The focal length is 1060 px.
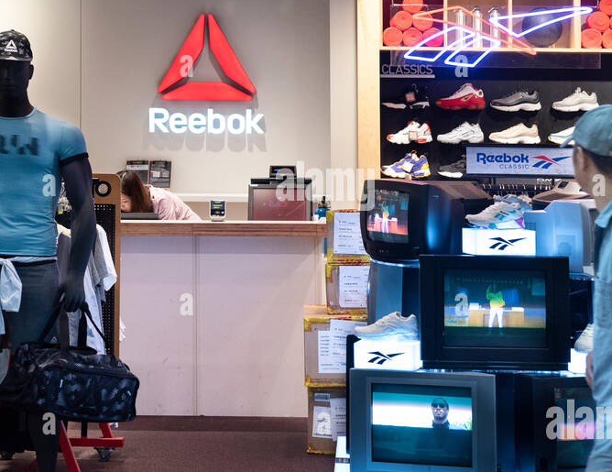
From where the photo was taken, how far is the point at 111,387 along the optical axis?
404 centimetres

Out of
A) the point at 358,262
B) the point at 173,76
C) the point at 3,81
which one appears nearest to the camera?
the point at 3,81

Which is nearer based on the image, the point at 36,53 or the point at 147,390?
the point at 147,390

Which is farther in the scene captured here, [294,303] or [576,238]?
[294,303]

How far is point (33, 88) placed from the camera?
9.66 m

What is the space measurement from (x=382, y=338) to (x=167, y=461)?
5.09ft

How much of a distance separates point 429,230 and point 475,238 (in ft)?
0.64

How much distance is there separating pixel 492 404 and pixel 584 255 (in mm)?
805

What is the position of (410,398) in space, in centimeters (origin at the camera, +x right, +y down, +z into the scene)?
(41, 64, 416)

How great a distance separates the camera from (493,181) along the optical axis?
25.3 feet

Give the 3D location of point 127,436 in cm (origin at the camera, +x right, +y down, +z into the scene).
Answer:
(-100, 113, 596)

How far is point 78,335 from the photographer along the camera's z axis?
15.8ft

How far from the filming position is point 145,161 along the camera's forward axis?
9.55 meters

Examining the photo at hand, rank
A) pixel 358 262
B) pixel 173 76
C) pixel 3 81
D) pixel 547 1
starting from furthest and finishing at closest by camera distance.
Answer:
1. pixel 173 76
2. pixel 547 1
3. pixel 358 262
4. pixel 3 81

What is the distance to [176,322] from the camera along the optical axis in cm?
636

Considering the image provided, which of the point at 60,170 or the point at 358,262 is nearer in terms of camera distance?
the point at 60,170

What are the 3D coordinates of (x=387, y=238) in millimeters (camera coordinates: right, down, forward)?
(362, 12, 4709)

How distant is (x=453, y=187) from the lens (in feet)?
15.2

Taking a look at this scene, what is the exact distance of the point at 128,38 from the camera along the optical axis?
379 inches

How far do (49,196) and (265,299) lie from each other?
2456 mm

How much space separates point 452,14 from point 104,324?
3.48 meters

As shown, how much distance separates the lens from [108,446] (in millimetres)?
5531

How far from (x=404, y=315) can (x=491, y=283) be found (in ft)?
2.65
